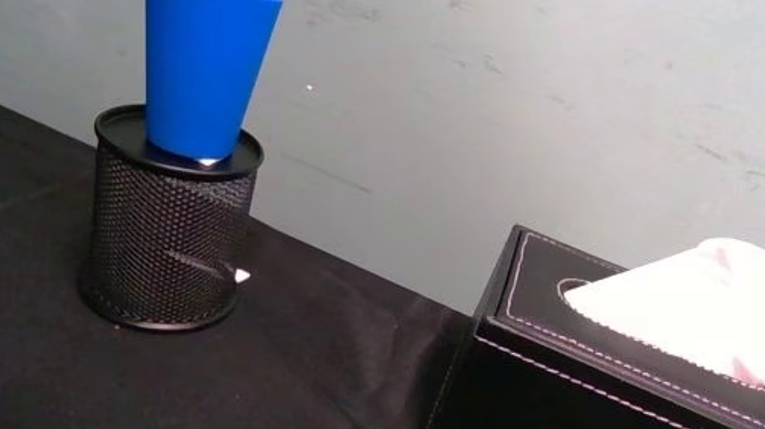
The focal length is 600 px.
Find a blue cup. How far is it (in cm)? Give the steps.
Location: (206, 58)
Opposite edges: (144, 52), (256, 82)
Size in the image = sqrt((256 - 144)^2 + (82 - 52)^2) = 116 px
Real size ≈ 5.2 cm
Depth = focal length * real size / size in the image = 600 * 5.2 / 116 = 26.9 cm
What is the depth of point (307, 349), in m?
0.35
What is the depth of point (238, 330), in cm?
34.6
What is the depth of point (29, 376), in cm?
27.3
